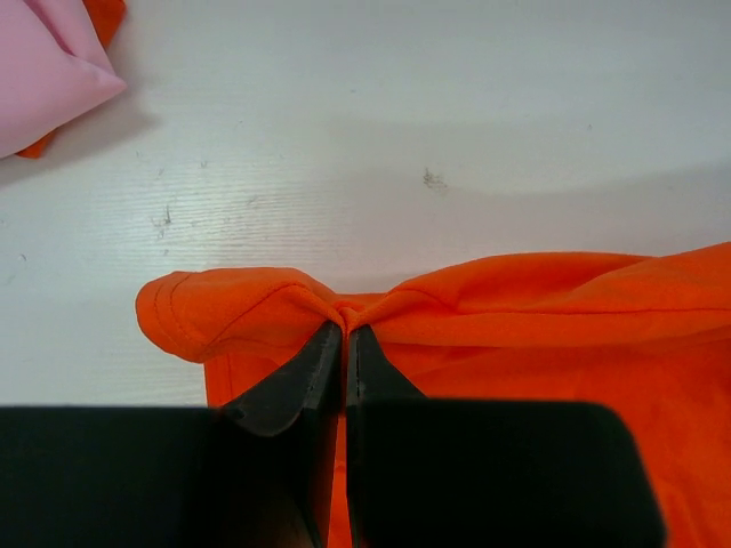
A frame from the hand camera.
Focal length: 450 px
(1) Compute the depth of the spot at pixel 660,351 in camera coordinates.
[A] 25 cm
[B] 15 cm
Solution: [A] 25 cm
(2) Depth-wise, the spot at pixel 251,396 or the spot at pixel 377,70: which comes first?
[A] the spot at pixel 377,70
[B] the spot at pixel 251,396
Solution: [B] the spot at pixel 251,396
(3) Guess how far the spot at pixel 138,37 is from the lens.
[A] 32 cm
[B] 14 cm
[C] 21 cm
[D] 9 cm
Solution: [A] 32 cm
